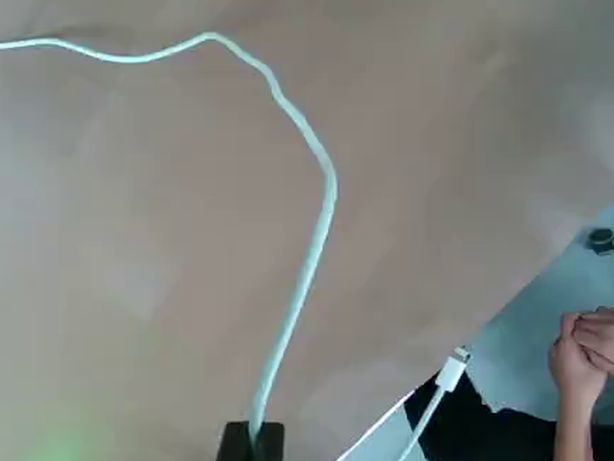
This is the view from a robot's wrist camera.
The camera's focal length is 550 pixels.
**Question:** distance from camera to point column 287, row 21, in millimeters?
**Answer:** about 373 mm

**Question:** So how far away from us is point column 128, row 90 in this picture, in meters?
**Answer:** about 0.383 m

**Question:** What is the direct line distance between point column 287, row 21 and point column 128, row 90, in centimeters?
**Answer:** about 11.9 cm

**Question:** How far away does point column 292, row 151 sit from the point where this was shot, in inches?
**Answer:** about 15.9 in

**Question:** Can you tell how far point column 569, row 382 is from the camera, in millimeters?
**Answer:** about 822 mm

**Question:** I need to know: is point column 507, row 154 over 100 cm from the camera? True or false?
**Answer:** false

